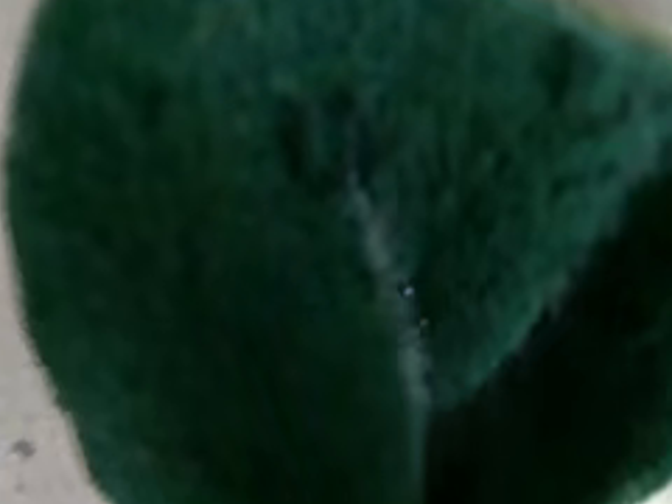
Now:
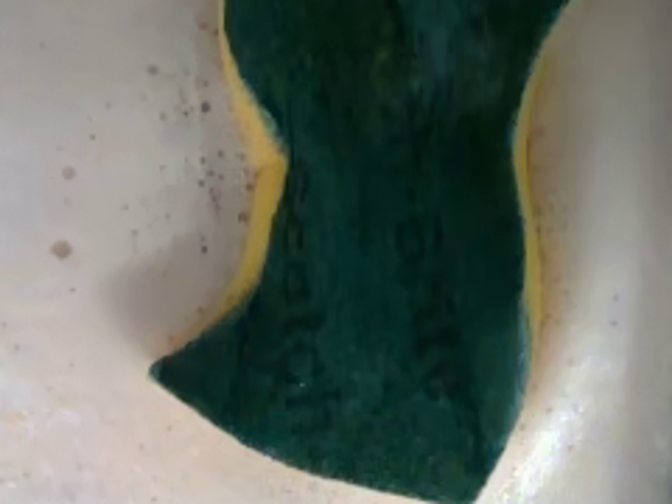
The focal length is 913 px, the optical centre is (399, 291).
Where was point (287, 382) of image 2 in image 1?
out of view
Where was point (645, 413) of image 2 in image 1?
out of view
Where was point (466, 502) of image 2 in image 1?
out of view
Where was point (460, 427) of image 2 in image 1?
out of view
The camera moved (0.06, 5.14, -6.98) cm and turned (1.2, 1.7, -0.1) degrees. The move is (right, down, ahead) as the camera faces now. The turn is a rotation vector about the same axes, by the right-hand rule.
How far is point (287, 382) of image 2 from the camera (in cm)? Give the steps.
Same point in image 1: out of view, so can't triangulate
Estimated depth ~ 16.2 cm
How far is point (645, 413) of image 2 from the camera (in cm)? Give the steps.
Same point in image 1: out of view, so can't triangulate
Estimated depth ~ 18.9 cm
